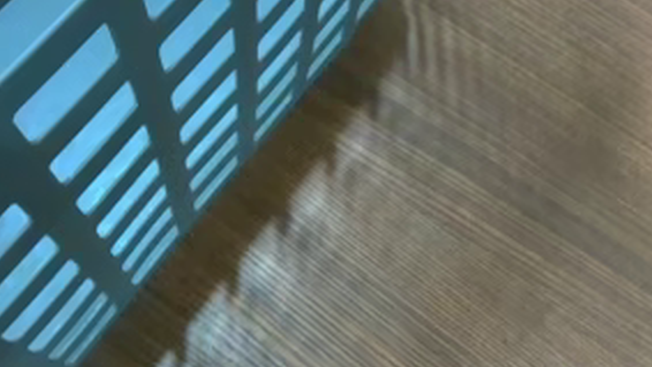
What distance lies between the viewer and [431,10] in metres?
0.401

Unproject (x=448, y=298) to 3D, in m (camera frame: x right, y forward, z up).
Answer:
(0.056, 0.336, -0.053)

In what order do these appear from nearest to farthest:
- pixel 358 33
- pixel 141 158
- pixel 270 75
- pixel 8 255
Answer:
pixel 8 255
pixel 141 158
pixel 270 75
pixel 358 33

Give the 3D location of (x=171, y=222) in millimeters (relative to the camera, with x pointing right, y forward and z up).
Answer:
(-54, 280, -15)

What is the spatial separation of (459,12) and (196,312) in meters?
0.205

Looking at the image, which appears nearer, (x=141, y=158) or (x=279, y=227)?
(x=141, y=158)

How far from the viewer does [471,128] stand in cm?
37.2

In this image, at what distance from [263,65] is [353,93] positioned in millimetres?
119

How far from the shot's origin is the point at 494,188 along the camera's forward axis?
359 mm

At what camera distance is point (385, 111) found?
37.6cm

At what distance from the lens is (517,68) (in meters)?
0.387

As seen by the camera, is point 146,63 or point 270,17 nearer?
point 146,63

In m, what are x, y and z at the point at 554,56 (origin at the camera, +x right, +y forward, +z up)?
(0.120, 0.390, 0.067)

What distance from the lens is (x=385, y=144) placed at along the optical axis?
36.9cm

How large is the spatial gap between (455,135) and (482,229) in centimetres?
5.1

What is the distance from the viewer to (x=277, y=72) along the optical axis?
28.3cm

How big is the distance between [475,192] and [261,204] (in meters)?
0.102

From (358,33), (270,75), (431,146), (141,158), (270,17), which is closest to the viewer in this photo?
(141,158)

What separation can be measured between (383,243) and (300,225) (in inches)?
1.54

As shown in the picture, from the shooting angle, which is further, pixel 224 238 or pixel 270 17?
pixel 224 238

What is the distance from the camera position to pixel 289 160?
365mm

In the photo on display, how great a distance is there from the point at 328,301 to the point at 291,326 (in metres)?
0.020

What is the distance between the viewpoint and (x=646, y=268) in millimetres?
341
